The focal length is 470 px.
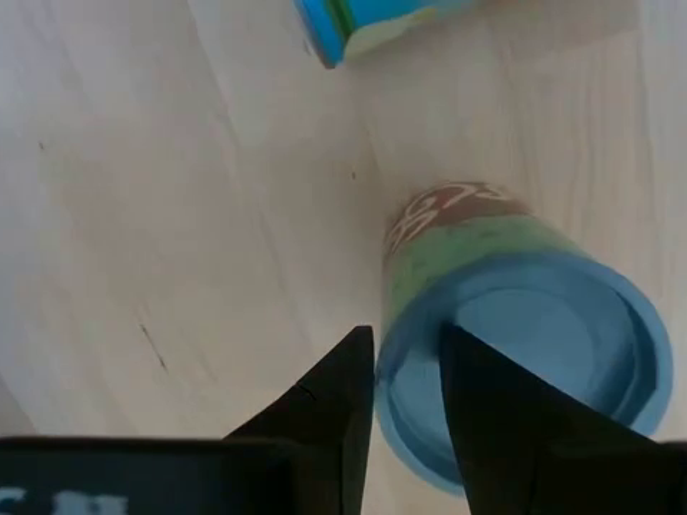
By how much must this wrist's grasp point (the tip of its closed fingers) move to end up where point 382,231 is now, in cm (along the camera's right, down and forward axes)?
(0.0, -3.0, 6.6)

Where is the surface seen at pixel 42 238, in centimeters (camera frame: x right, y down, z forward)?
(-11.9, -0.8, 18.7)

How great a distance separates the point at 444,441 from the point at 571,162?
109 mm

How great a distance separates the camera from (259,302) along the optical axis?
0.617 ft

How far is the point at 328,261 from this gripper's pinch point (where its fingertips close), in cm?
7.6

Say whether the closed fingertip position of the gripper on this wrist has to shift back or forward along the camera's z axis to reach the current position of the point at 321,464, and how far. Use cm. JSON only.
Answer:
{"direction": "back", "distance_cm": 6.3}

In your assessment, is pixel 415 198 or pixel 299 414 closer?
pixel 299 414

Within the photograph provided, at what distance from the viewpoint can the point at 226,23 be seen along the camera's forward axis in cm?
15.7

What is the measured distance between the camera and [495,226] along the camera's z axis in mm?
114

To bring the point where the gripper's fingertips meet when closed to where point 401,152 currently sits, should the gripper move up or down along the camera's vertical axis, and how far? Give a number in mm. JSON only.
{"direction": "up", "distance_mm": 58}

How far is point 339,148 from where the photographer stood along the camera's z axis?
0.167 metres

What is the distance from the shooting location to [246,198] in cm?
17.5

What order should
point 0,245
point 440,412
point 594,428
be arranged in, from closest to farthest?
point 594,428, point 440,412, point 0,245

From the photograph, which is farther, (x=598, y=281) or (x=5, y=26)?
(x=5, y=26)

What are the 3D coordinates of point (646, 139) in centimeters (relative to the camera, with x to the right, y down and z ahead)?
(10.5, -4.1, 15.6)

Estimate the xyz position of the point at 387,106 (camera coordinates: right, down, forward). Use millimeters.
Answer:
(15, -52, 161)

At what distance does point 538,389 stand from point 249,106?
13.5 centimetres

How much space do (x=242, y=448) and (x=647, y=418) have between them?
101mm

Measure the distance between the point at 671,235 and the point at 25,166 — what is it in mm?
244

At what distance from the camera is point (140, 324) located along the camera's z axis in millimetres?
196

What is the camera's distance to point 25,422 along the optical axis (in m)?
0.216

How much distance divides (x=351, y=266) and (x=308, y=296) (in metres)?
0.021

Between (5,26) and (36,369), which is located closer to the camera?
(5,26)

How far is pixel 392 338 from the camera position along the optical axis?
3.92 inches

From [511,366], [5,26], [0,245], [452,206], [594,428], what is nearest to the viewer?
[594,428]

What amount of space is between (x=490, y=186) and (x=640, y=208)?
5.6 centimetres

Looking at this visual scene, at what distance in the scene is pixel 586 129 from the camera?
15.7 centimetres
